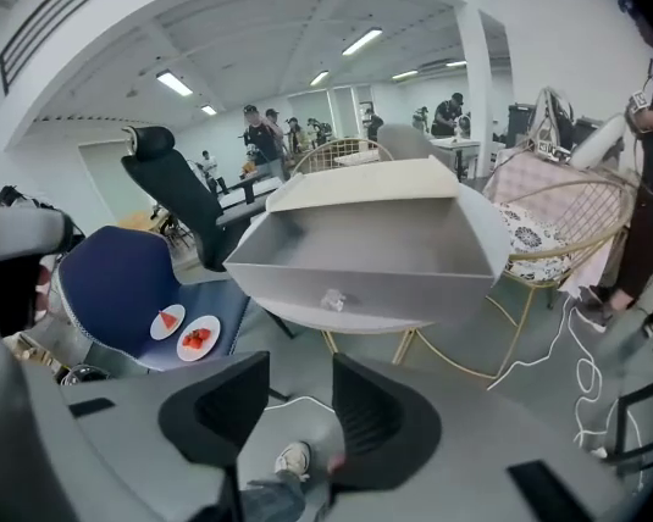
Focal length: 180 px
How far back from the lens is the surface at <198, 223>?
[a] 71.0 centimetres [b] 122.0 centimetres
a
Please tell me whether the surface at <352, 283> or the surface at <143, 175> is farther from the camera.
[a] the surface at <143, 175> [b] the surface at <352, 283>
a
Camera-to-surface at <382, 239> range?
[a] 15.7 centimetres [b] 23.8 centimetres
b
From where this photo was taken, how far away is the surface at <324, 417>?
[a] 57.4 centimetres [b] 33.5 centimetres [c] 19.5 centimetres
a
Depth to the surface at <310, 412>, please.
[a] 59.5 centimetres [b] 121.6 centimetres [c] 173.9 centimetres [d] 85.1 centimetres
a
